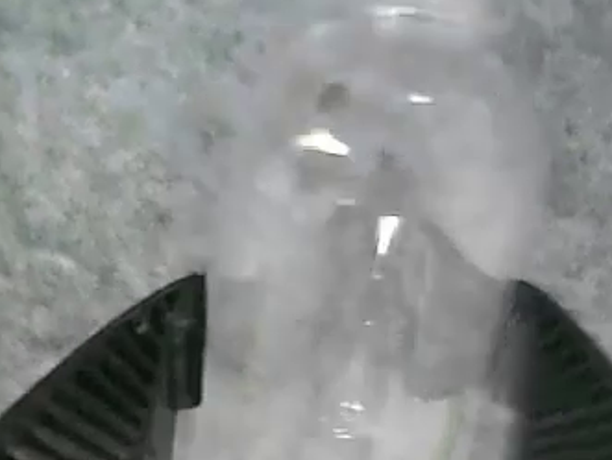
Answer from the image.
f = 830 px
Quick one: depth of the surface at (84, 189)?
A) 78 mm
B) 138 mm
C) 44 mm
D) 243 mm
B) 138 mm

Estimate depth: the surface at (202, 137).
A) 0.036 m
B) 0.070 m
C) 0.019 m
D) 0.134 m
D) 0.134 m

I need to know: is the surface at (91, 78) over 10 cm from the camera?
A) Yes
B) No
A) Yes

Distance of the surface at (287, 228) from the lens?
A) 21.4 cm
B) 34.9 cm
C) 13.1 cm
C) 13.1 cm

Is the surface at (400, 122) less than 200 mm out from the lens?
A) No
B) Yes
B) Yes

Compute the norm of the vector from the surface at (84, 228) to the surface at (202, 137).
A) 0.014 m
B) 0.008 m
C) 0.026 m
C) 0.026 m

